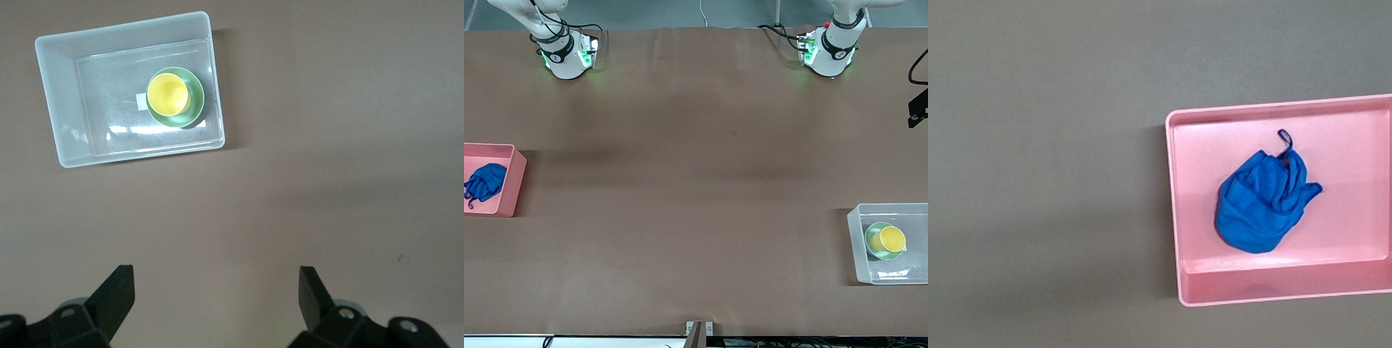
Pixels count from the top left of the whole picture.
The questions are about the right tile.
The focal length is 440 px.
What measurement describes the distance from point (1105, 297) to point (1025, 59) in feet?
1.177

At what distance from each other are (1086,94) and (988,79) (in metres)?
0.139

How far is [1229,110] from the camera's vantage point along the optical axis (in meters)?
0.532

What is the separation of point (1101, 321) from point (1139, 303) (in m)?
0.065

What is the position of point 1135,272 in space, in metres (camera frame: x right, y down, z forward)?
(-0.037, 0.147, 0.636)

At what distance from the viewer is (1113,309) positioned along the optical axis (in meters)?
0.641

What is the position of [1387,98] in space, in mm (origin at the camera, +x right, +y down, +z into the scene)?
(276, -90, 540)

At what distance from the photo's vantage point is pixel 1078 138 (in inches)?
24.51

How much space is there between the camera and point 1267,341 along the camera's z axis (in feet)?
2.107

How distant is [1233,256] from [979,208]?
1.241 ft

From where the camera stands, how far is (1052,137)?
623 mm

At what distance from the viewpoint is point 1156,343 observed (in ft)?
2.114

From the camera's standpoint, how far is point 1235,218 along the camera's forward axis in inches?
23.90

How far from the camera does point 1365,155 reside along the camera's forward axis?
61.9 centimetres

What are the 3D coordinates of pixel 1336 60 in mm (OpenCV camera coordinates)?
(239, -153, 611)

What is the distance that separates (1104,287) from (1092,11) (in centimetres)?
38.8

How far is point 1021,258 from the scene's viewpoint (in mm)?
636

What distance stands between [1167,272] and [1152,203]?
0.106 meters
